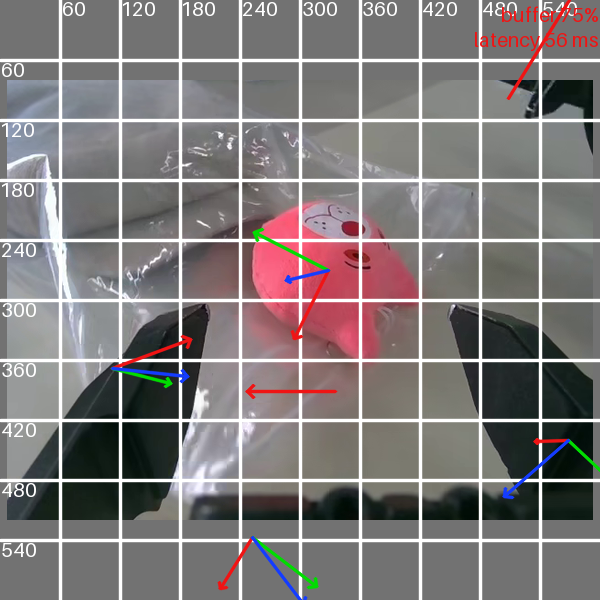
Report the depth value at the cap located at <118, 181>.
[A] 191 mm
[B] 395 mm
A
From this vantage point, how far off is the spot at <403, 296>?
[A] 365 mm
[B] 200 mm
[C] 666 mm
B
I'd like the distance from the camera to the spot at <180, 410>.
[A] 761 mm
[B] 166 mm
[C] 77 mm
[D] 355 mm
C
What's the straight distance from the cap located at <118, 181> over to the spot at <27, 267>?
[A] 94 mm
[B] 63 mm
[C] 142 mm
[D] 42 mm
B
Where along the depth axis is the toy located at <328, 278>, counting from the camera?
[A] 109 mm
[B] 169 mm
B
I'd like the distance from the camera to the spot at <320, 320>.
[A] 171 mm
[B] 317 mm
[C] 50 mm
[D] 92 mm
A
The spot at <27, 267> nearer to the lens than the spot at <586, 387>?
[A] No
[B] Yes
A
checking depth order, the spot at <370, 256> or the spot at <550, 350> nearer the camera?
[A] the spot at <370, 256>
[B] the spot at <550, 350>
B
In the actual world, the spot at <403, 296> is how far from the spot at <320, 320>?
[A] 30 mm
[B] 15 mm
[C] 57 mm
C
